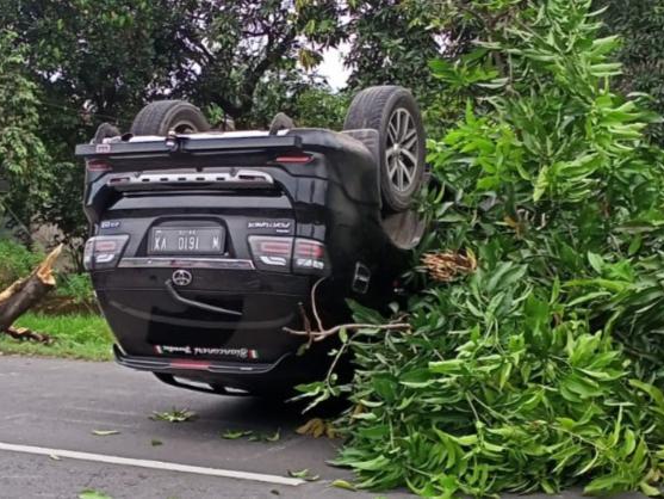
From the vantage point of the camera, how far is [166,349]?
6.25 metres

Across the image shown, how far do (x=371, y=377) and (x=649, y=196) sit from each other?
6.44ft

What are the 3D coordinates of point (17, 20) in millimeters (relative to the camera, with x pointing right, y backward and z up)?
(-4726, -15279, 3430)

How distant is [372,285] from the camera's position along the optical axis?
6207mm

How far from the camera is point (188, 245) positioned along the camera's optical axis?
603 cm

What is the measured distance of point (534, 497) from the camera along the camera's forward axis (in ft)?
16.6

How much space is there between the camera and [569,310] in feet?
18.0

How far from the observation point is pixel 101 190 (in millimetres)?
6353

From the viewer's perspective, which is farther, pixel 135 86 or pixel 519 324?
pixel 135 86

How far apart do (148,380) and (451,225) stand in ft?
11.7

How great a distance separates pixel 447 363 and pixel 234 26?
10924 mm

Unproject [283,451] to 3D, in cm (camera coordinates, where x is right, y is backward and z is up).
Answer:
(-29, -602, -118)

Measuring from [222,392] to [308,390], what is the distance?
1551mm

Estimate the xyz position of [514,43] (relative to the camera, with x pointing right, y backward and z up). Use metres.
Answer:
(1.11, -6.34, 1.26)

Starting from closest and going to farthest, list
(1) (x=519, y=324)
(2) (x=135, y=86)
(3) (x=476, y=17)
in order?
1. (1) (x=519, y=324)
2. (3) (x=476, y=17)
3. (2) (x=135, y=86)

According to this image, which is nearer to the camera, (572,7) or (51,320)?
(572,7)

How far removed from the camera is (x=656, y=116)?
607 cm

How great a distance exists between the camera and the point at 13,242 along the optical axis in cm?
1447

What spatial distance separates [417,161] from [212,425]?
7.16 feet

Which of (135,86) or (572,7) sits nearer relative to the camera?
(572,7)

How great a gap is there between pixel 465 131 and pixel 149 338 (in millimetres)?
2278

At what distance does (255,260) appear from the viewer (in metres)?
5.85

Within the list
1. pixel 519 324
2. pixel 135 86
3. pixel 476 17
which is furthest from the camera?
pixel 135 86
